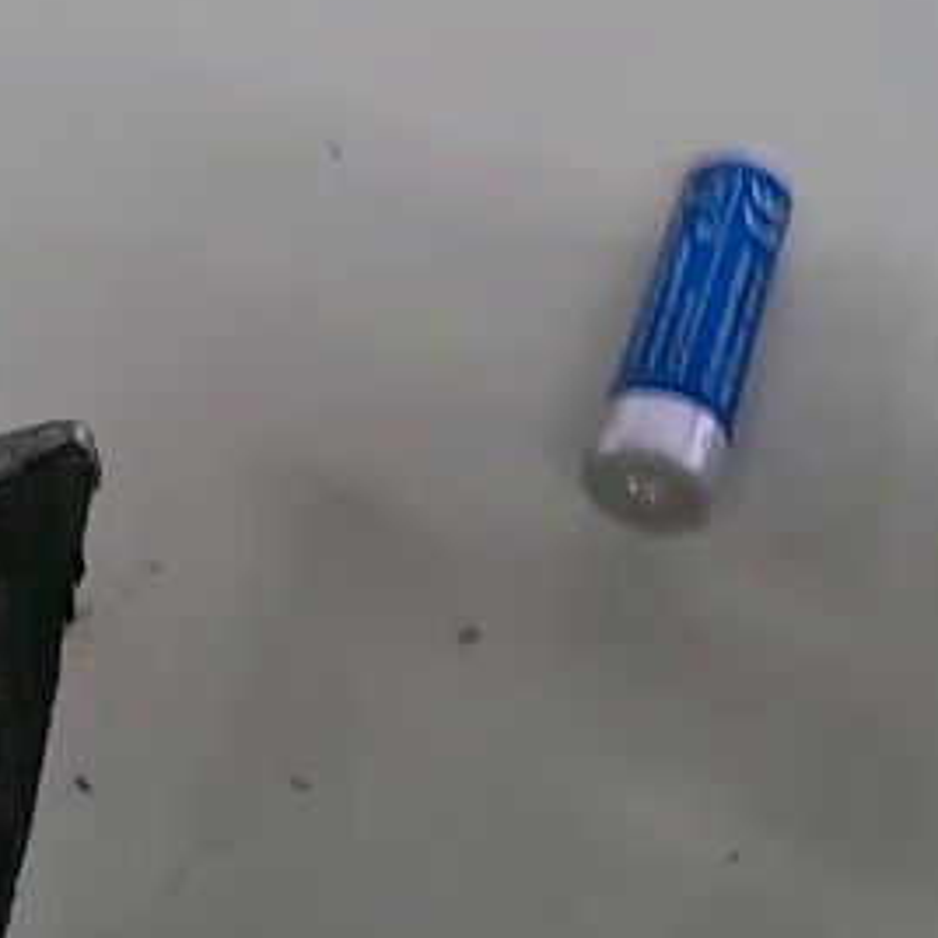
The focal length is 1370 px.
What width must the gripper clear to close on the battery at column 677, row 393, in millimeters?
Approximately 14 millimeters.
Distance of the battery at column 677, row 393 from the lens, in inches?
I'd say 5.8 inches.
